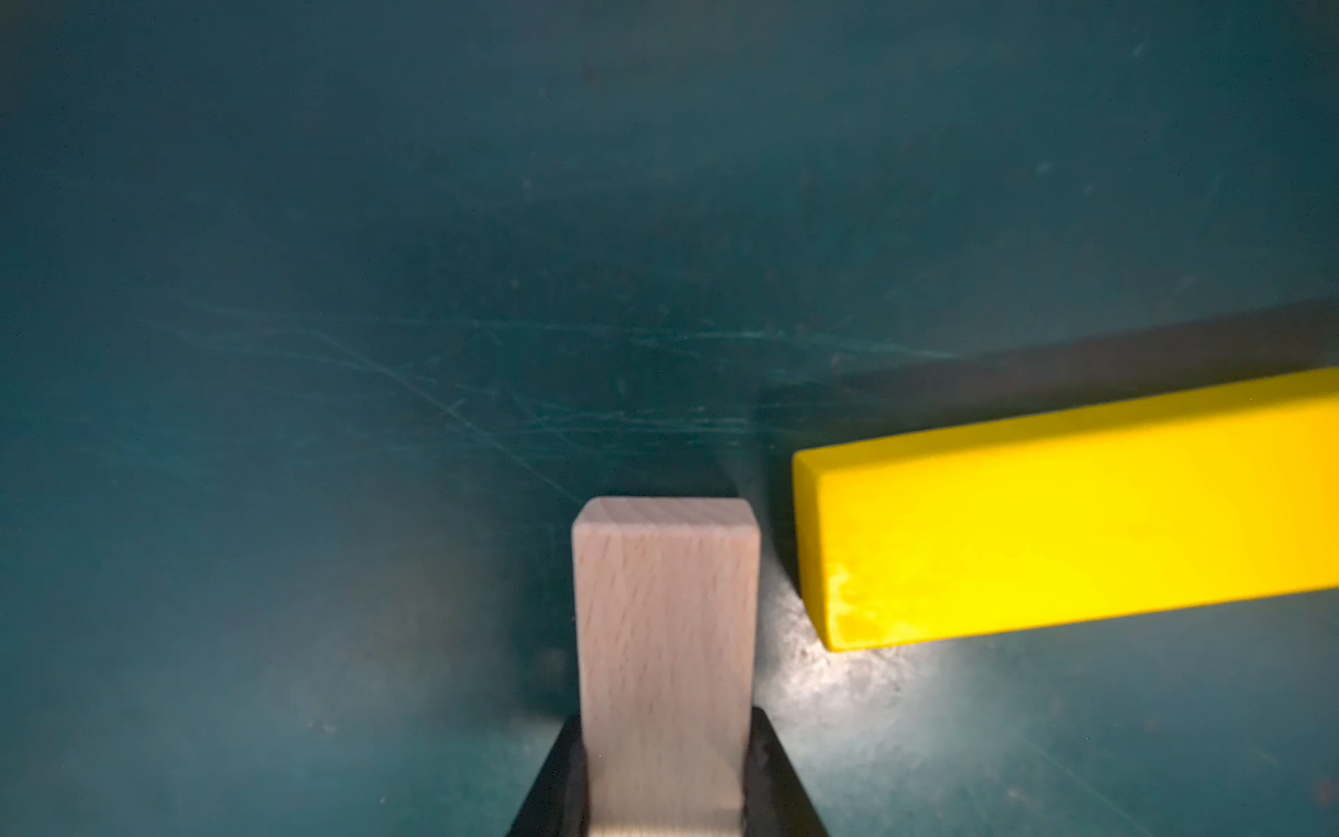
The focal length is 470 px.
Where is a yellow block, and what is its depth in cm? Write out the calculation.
Location: (1164, 501)
Endpoints: (1060, 411), (1090, 619)
Apparent size = √((1090 - 1060)² + (619 - 411)²) = 210 px
Real size ≈ 3.2 cm
Depth = focal length × real size / apparent size = 470 × 3.2 / 210 = 7.2 cm
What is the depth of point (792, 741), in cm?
9.5
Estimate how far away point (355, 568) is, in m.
0.088
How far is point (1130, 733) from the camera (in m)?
0.091
